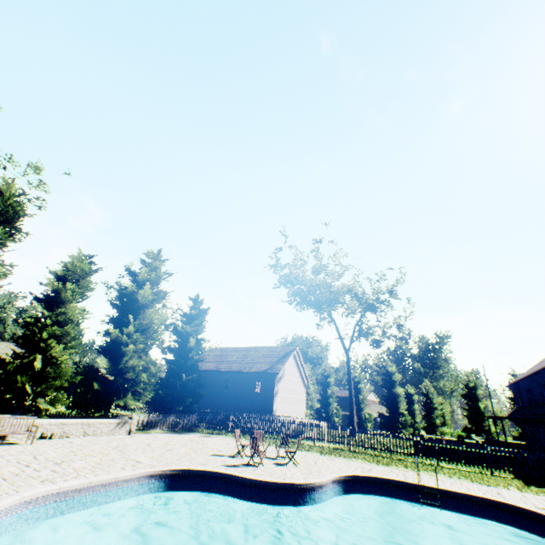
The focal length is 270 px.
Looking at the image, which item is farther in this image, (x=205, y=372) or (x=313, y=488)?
(x=205, y=372)

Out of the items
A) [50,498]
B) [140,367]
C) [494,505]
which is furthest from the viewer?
[140,367]

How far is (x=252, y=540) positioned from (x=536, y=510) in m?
9.54

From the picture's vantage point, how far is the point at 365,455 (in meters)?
17.5

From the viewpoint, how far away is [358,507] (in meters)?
11.4

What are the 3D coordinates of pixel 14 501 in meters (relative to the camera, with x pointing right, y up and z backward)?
(-5.99, -5.32, -6.31)

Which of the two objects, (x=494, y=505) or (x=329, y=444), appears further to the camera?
(x=329, y=444)

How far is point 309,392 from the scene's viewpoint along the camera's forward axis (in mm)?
71625

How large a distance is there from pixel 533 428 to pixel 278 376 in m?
27.0

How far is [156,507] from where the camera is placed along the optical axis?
946 cm

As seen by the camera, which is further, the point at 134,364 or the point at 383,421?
the point at 383,421

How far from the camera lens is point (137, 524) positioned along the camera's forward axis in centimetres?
898

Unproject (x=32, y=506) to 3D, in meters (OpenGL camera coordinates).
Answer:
(-5.96, -5.81, -6.77)

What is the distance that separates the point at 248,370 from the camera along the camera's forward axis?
37125 millimetres

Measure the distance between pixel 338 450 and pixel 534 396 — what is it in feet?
72.1

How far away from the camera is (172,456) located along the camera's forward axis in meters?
12.0

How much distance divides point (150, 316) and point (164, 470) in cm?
1387

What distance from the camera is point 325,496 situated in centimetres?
1042

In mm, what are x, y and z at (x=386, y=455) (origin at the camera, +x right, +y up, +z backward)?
(7555, -12139, -18109)

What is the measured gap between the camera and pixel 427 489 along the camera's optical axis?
11117 mm

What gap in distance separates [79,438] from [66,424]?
0.98m

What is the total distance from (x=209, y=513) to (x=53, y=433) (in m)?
9.19

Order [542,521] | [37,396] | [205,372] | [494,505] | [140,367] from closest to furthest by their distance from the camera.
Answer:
[542,521], [494,505], [37,396], [140,367], [205,372]
